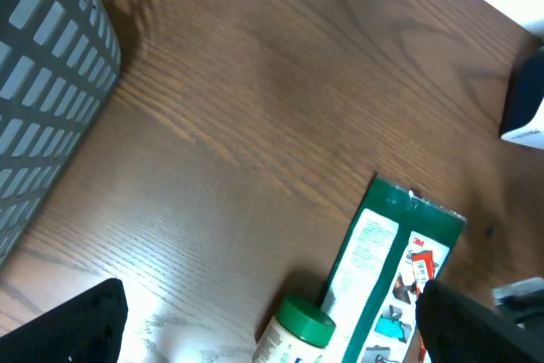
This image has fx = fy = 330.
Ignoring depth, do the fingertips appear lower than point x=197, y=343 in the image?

No.

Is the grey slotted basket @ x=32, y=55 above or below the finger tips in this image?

Above.

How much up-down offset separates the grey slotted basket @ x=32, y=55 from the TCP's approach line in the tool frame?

Up: 55 mm.

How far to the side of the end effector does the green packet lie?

Right: 168 mm.

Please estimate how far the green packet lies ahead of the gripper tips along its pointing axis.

273 mm.

